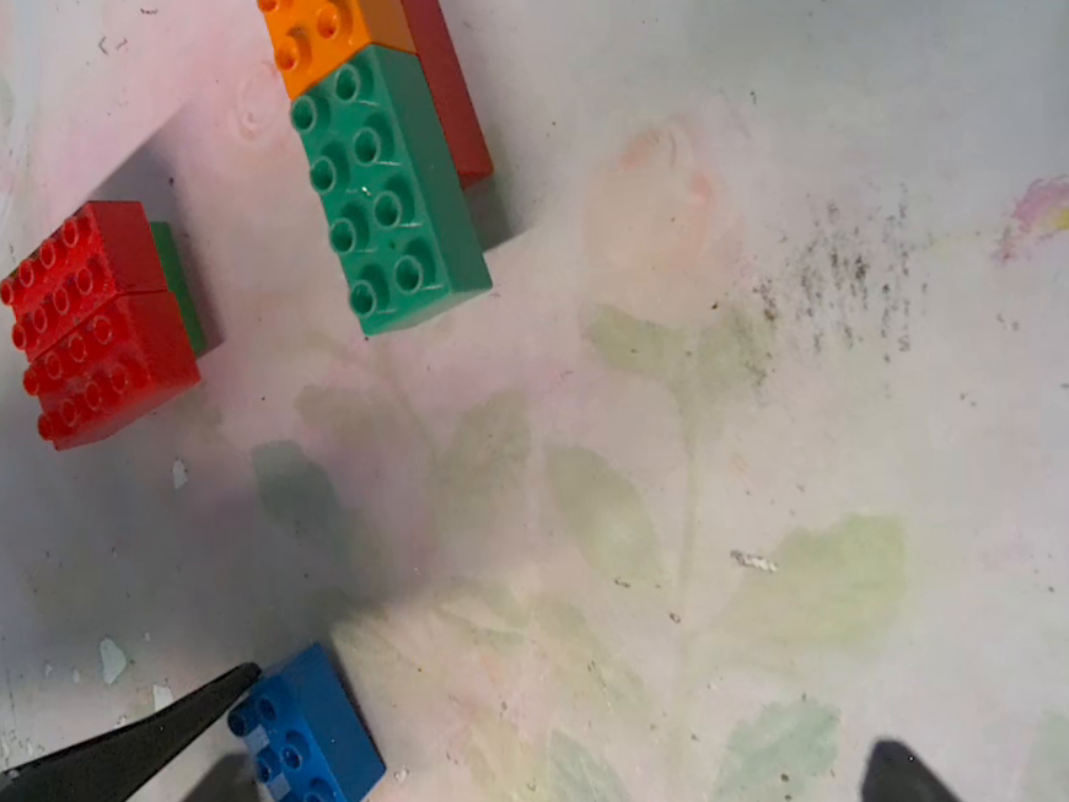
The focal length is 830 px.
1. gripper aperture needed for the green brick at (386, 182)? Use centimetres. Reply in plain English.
The span of the green brick at (386, 182) from edge to edge is 3.7 cm.
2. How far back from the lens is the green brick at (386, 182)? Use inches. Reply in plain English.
In this image, the depth of the green brick at (386, 182) is roughly 8.4 in.
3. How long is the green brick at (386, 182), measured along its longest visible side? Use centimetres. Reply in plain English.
The physical length of the green brick at (386, 182) comes to roughly 6.5 cm.
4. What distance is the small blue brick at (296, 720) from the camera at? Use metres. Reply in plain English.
The distance from the camera to the small blue brick at (296, 720) is 0.269 m.
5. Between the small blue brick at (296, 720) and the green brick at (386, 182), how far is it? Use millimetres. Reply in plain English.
The Euclidean distance from the green brick at (386, 182) to the small blue brick at (296, 720) measures 169 mm.
